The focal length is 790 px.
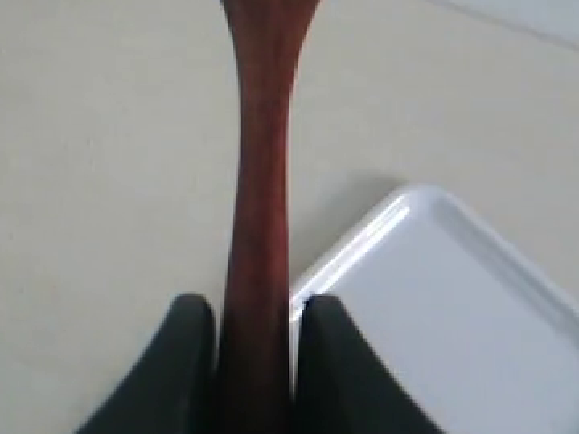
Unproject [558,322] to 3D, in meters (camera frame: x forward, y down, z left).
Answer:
(0.492, 0.062, -0.161)

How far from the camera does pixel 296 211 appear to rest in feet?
1.633

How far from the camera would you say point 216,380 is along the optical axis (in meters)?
0.101

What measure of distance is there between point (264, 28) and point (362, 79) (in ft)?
1.403

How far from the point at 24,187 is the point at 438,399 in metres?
0.273

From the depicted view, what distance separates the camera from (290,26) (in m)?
0.121

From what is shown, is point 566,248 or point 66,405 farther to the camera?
point 566,248

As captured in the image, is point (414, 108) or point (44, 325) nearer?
point (44, 325)

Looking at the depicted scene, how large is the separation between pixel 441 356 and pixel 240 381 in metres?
0.390

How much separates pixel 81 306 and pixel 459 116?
0.275 m

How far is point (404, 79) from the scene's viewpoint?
0.544 metres

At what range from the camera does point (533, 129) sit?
542mm

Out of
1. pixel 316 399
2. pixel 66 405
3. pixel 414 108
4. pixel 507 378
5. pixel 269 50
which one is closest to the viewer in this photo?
pixel 316 399

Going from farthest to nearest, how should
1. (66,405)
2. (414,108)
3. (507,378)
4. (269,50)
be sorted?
(414,108)
(507,378)
(66,405)
(269,50)

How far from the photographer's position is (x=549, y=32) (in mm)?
572

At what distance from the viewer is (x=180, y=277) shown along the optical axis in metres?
0.472

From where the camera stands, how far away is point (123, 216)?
48.0 centimetres

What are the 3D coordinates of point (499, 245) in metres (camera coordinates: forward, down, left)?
(0.497, 0.017, -0.129)

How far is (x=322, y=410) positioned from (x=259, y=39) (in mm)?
57

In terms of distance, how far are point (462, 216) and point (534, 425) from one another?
126 mm

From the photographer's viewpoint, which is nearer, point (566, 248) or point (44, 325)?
point (44, 325)

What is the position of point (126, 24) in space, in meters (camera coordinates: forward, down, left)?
(0.529, -0.131, 0.112)

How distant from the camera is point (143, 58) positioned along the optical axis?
52.2 cm
